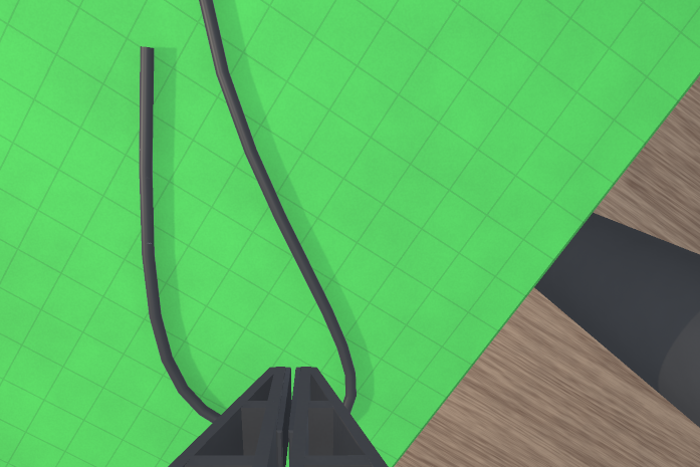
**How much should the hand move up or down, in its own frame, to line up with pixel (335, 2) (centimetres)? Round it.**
Up: 11 centimeters

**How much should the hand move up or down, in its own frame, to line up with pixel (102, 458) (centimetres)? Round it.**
Down: 7 centimeters

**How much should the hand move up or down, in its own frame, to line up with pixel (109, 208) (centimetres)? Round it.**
Up: 4 centimeters

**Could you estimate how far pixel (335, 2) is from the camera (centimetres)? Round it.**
18 centimeters

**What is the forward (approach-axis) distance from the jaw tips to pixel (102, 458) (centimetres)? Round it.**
5 centimeters

